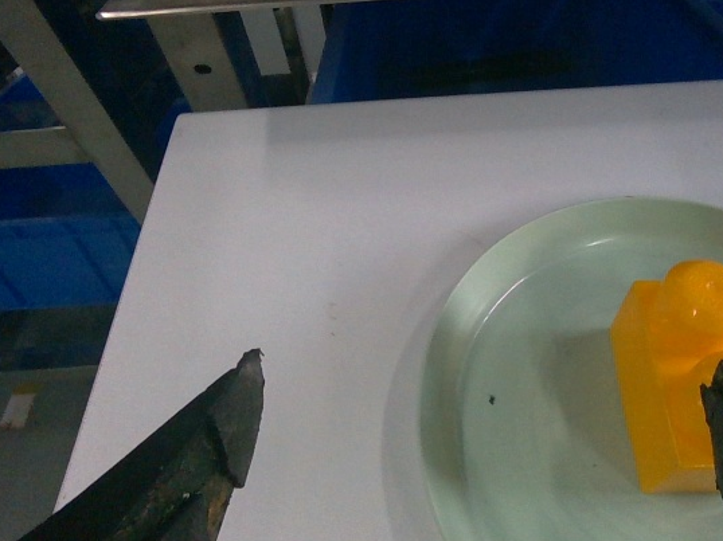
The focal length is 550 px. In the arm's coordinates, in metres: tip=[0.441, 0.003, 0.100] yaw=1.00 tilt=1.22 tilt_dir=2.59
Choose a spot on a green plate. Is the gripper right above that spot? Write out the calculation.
Green plate: pixel (535, 496)
Where the gripper would land: (480, 525)
Gap right in the image ≈ 0.018 m
Gap up in the image ≈ 0.008 m
Image right, in the arm's axes = (cos(yaw), sin(yaw)) = (cos(1.00), sin(1.00)) = (0.540, 0.841)
Image up, in the arm's axes = (-sin(yaw), cos(yaw)) = (-0.841, 0.540)
Move = gap right * image right + gap up * image up = 0.018 * (0.540, 0.841) + 0.008 * (-0.841, 0.540) = (0.003, 0.019) m
New position = tip + move = (0.441, 0.003) + (0.003, 0.019) = (0.444, 0.022) m
Distance to move = sqrt(0.003^2 + 0.019^2) = 0.019 m
Lined up (within 0.02 m)? 0.019 < 0.02, so yes
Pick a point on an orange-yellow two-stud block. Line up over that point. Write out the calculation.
Orange-yellow two-stud block: pixel (676, 325)
Where the gripper would land: (480, 525)
Gap right in the image ≈ 0.061 m
Gap up in the image ≈ 0.042 m
Image right, in the arm's axes = (cos(yaw), sin(yaw)) = (cos(1.00), sin(1.00)) = (0.540, 0.841)
Image up, in the arm's axes = (-sin(yaw), cos(yaw)) = (-0.841, 0.540)
Move = gap right * image right + gap up * image up = 0.061 * (0.540, 0.841) + 0.042 * (-0.841, 0.540) = (-0.002, 0.074) m
New position = tip + move = (0.441, 0.003) + (-0.002, 0.074) = (0.439, 0.077) m
Distance to move = sqrt((-0.002)^2 + 0.074^2) = 0.074 m
Lined up already (within 0.02 m)? 0.074 >= 0.02, so no
